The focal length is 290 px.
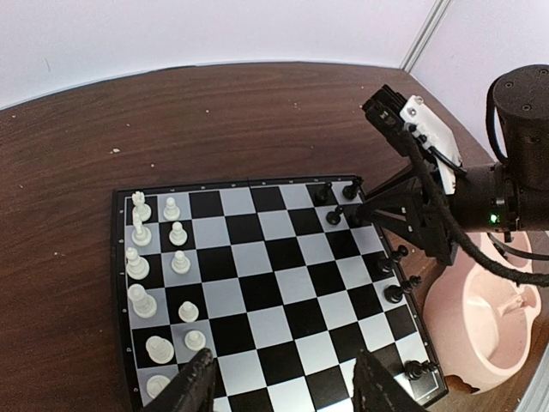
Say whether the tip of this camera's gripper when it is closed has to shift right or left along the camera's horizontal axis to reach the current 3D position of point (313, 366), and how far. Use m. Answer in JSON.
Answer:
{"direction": "right", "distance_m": 0.024}

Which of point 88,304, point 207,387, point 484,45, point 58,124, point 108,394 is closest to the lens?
point 207,387

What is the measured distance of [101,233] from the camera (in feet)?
0.795

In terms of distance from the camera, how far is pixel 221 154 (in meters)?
0.338

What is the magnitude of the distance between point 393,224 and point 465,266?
120 millimetres

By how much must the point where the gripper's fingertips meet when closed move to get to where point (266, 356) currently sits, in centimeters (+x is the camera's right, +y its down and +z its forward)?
(-1.4, 5.9, 11.6)

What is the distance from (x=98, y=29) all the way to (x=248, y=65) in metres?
0.275

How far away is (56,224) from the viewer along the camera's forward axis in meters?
0.231

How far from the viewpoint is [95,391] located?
0.166 meters

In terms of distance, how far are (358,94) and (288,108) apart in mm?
182

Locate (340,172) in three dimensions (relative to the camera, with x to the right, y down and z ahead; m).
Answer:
(0.078, -0.055, 0.374)

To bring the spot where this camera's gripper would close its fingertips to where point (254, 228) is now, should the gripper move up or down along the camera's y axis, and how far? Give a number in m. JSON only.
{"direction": "up", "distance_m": 0.039}

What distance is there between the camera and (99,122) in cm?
32.0

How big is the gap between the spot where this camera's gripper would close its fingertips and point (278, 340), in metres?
0.135

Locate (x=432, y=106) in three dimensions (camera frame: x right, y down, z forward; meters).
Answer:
(0.371, -0.265, 0.614)

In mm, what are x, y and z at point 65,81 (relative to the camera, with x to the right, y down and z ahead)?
(-359, -219, 351)

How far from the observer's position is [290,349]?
0.711ft

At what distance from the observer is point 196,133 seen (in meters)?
0.348

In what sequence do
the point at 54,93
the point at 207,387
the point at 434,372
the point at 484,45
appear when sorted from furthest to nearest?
the point at 484,45
the point at 54,93
the point at 434,372
the point at 207,387

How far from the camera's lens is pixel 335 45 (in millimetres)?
584

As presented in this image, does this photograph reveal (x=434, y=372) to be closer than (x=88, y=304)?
No

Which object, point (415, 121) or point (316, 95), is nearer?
point (415, 121)

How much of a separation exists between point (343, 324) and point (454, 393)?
0.545 feet

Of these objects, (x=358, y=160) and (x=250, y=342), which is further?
(x=358, y=160)

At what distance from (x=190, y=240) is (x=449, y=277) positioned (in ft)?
0.922

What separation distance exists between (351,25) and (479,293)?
594mm

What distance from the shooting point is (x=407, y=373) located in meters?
0.223
